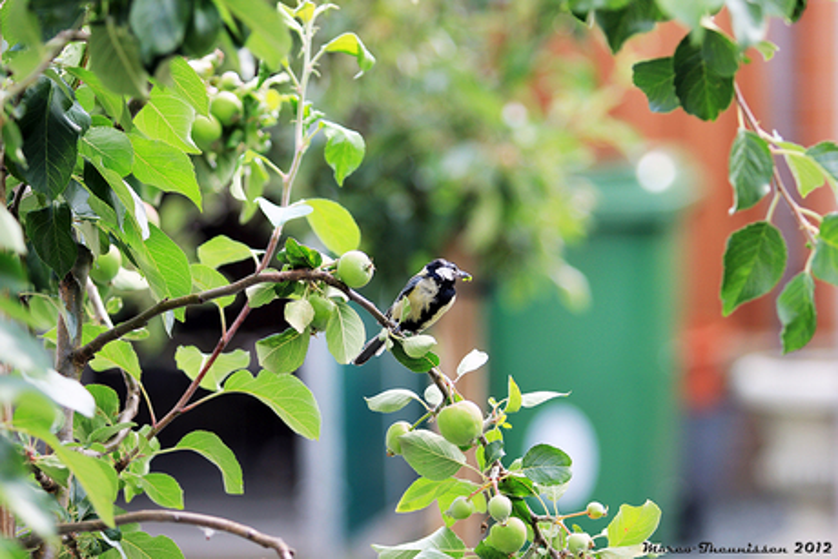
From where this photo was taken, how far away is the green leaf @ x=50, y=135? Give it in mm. 790 mm.
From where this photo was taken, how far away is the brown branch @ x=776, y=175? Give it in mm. 898 mm.
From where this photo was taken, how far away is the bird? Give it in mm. 924 mm.
